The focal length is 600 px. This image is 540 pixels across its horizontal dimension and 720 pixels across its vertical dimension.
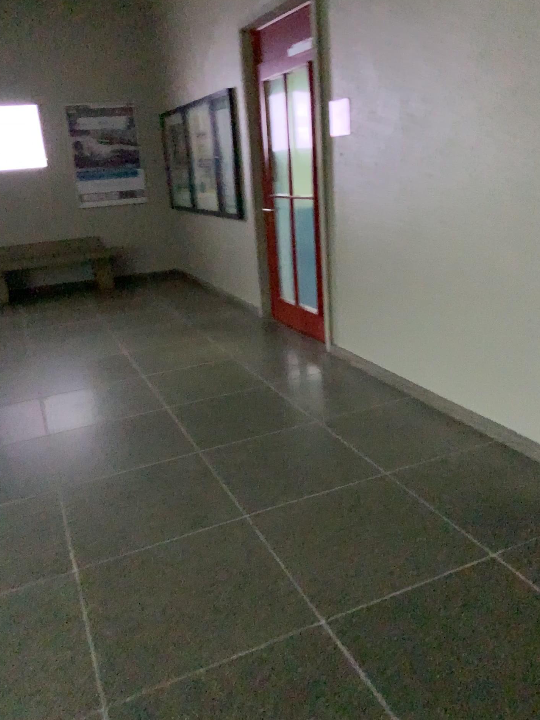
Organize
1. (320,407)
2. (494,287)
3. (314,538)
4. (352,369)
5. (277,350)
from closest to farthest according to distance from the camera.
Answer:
(314,538) → (494,287) → (320,407) → (352,369) → (277,350)

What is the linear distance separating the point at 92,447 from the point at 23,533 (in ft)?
2.51

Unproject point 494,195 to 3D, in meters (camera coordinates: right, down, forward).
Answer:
(1.01, -0.74, 2.70)

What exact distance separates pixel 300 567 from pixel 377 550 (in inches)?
11.7

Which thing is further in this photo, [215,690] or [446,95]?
[446,95]

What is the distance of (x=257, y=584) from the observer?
211cm

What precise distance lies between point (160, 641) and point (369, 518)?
0.95 meters

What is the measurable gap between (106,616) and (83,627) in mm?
79

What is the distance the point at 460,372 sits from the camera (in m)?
3.17

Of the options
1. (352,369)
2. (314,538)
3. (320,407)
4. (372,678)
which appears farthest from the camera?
(352,369)

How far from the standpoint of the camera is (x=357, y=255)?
3.89m

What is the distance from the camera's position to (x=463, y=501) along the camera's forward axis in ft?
8.17

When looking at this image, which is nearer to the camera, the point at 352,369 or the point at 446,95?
the point at 446,95

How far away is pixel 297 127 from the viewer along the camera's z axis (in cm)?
444

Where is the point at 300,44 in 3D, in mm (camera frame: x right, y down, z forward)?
(211, -2174, 4134)

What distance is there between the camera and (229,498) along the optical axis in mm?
2664

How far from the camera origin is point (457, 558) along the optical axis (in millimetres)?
2149

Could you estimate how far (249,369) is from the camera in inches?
167

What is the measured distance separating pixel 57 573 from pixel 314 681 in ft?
3.54

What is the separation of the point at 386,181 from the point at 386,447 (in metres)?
1.52

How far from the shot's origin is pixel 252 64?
492cm

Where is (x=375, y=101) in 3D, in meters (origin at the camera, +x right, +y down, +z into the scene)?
(0.59, -1.46, 3.40)
